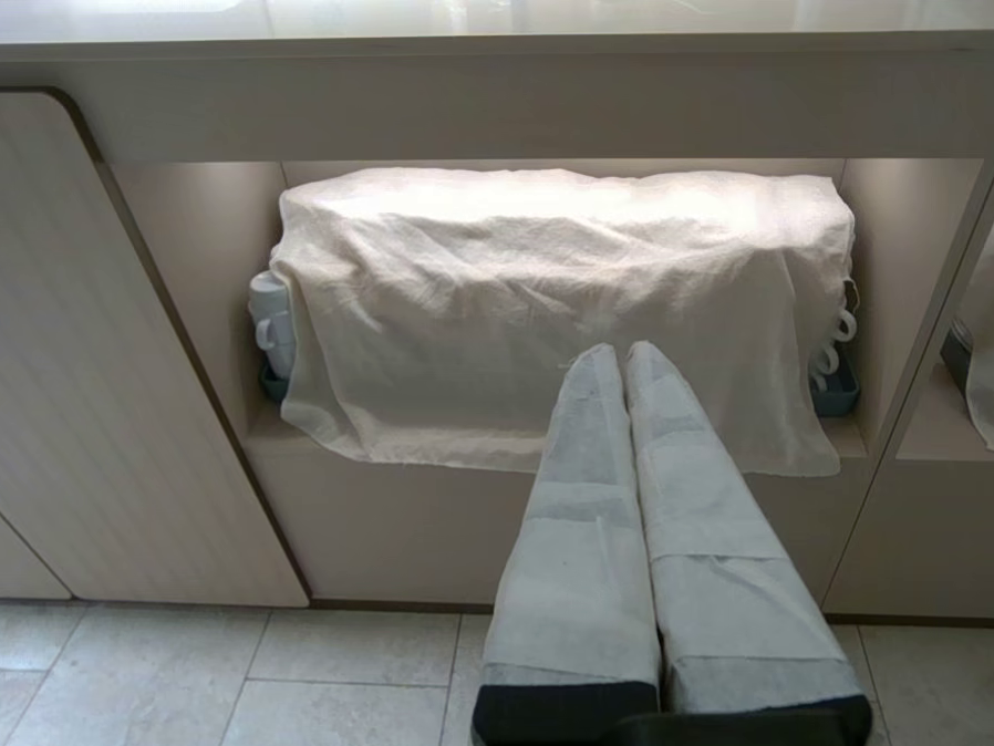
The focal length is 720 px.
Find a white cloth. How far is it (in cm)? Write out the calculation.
Position in the image: (463, 275)
Edge pixels: (294, 316), (834, 324)
Size in pixels = √((834 − 294)² + (324 − 316)²) = 540 px
Real size ≈ 67.6 cm
Distance from the camera = focal length × real size / size in pixels = 720 × 67.6 / 540 = 90.1 cm
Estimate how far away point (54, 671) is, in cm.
116.7
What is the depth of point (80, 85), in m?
0.62
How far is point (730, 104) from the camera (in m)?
0.60
